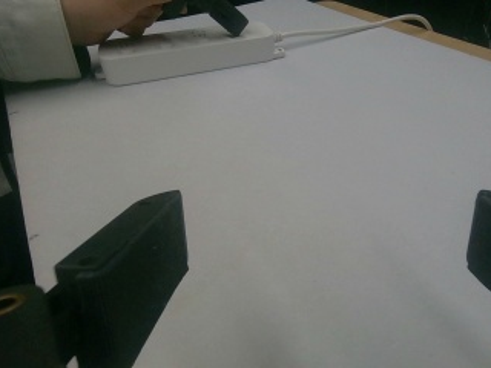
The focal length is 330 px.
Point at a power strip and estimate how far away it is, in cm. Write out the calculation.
Location: (175, 54)
Opposite edges: (102, 64), (273, 38)
Size in the image = √((273 − 102)² + (64 − 38)²) = 173 px
True size ≈ 19.5 cm
Depth = focal length × true size / size in the image = 330 × 19.5 / 173 = 37.2 cm
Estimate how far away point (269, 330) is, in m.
0.167
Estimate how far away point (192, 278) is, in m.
0.189
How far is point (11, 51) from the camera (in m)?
0.335
